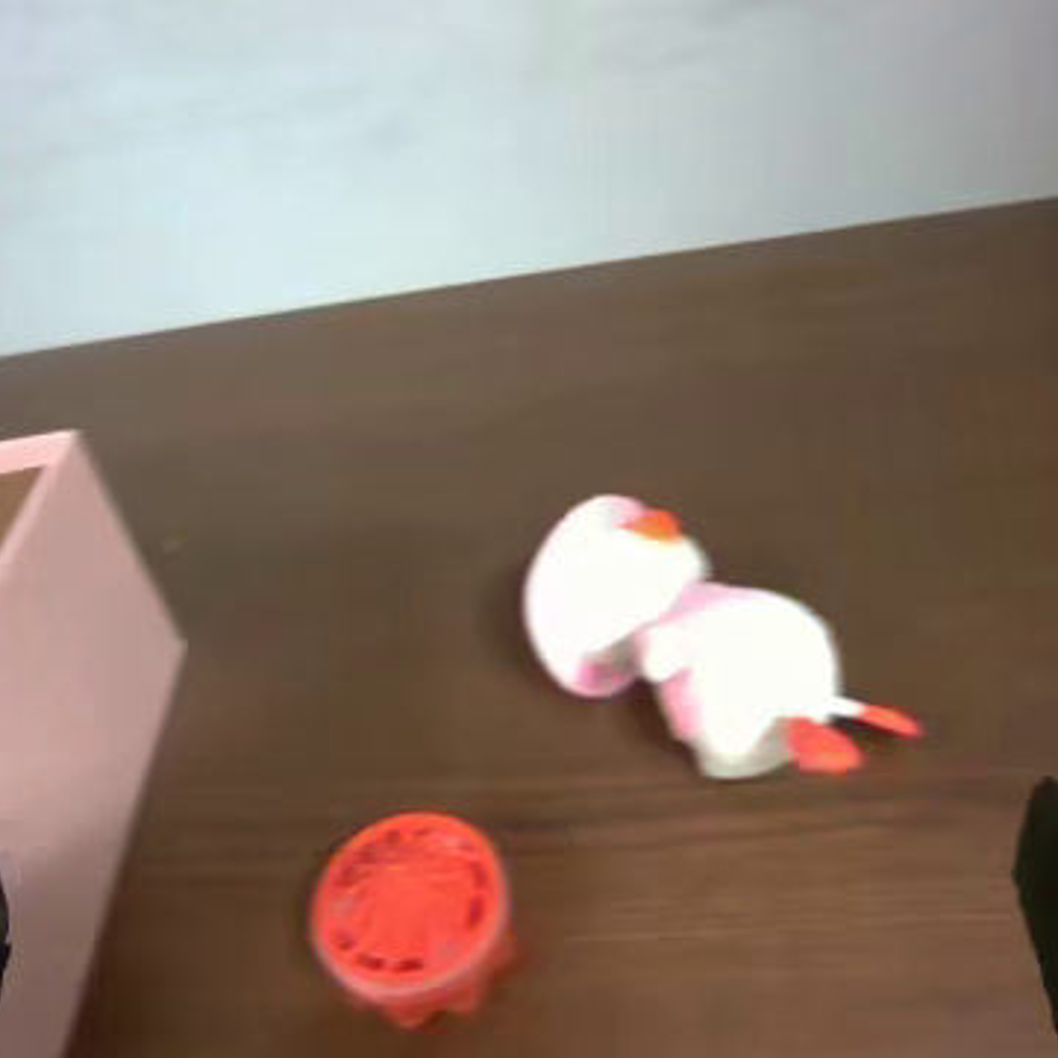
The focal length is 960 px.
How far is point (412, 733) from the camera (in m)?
0.33
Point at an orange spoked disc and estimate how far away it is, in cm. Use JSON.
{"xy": [415, 886], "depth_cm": 25.6}
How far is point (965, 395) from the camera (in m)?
0.42
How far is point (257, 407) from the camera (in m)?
0.53
